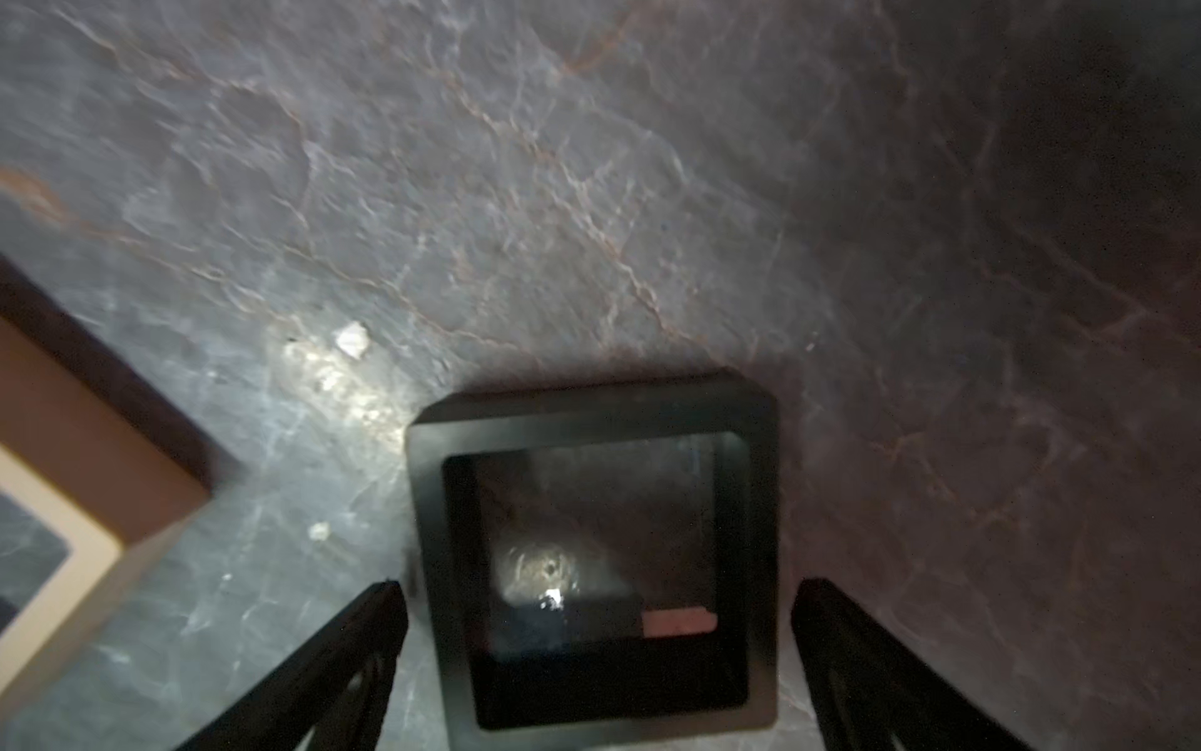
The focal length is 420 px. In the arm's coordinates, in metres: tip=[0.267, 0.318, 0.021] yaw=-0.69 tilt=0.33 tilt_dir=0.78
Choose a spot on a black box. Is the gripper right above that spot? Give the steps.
Black box: pixel (598, 552)
Where the gripper would land: (594, 580)
Offset right in the image ≈ 0.001 m
Offset up in the image ≈ 0.008 m
Image right, in the arm's axes = (cos(yaw), sin(yaw)) = (cos(-0.69), sin(-0.69)) = (0.771, -0.637)
Image up, in the arm's axes = (-sin(yaw), cos(yaw)) = (0.637, 0.771)
Move = offset right × image right + offset up × image up = 0.001 × (0.771, -0.637) + 0.008 × (0.637, 0.771) = (0.006, 0.006) m
Goal = tip + move = (0.267, 0.318) + (0.006, 0.006) = (0.273, 0.324) m
Length of the move = √(0.006² + 0.006²) = 0.008 m
Lined up (within 0.02 m)? 0.008 < 0.02, so yes
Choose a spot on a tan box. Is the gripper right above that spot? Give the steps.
Tan box: pixel (97, 454)
Where the gripper would land: (594, 580)
Offset right in the image ≈ -0.101 m
Offset up in the image ≈ 0.035 m
Image right, in the arm's axes = (cos(yaw), sin(yaw)) = (cos(-0.69), sin(-0.69)) = (0.771, -0.637)
Image up, in the arm's axes = (-sin(yaw), cos(yaw)) = (0.637, 0.771)
Move = offset right × image right + offset up × image up = -0.101 × (0.771, -0.637) + 0.035 × (0.637, 0.771) = (-0.056, 0.091) m
Goal = tip + move = (0.267, 0.318) + (-0.056, 0.091) = (0.211, 0.409) m
Length of the move = √((-0.056)² + 0.091²) = 0.107 m
Lined up (within 0.02 m)? 0.107 ≥ 0.02, so no
